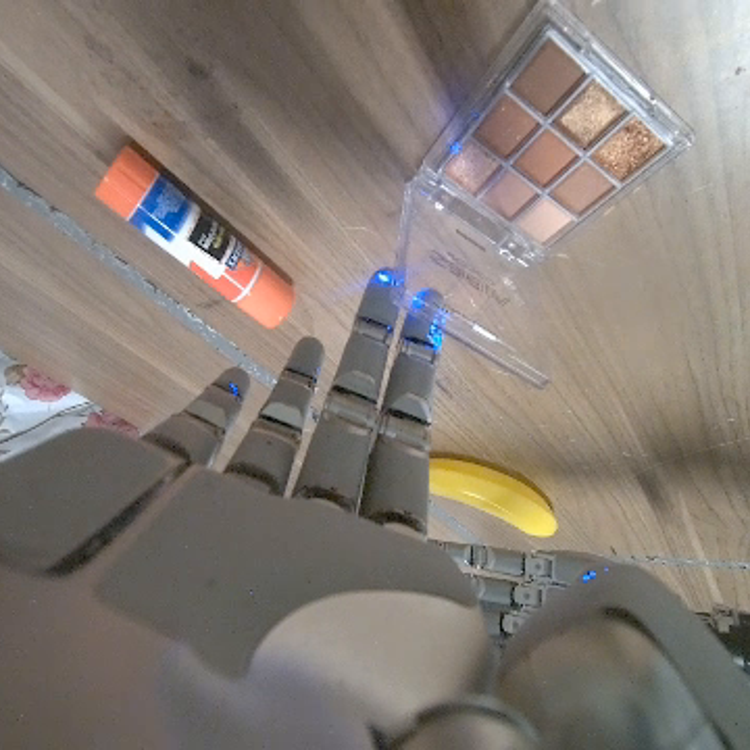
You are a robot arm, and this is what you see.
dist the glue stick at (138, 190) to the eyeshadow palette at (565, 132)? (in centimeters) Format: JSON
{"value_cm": 18.4}
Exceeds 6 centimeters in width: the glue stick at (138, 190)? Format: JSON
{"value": false}
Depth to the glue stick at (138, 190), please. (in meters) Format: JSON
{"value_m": 0.216}
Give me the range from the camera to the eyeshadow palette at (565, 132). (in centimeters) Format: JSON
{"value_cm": 16.8}
